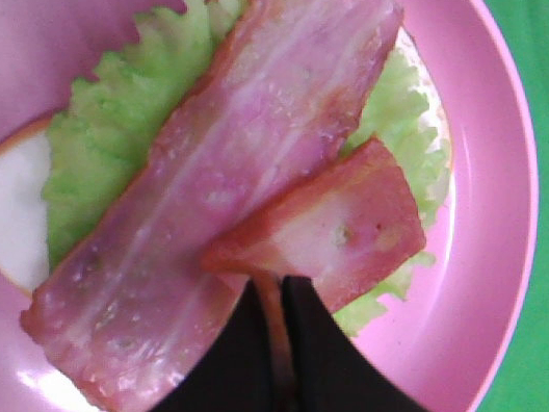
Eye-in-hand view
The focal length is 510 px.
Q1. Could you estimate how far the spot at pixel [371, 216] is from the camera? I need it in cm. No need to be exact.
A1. 15cm.

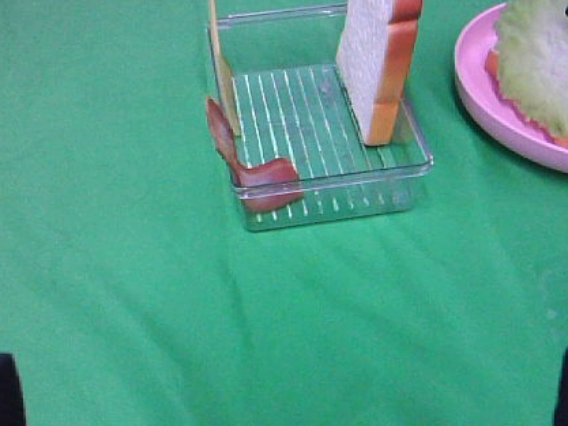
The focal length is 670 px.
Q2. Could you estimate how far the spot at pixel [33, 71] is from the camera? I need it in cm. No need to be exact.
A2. 58cm.

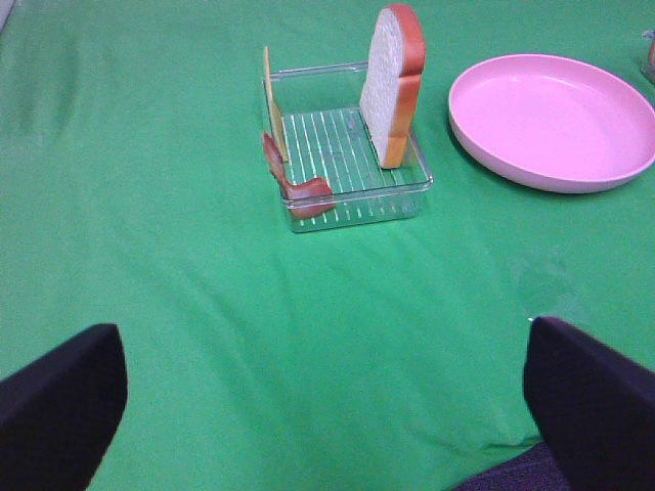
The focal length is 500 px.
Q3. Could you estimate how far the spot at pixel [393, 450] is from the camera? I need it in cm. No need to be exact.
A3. 34cm.

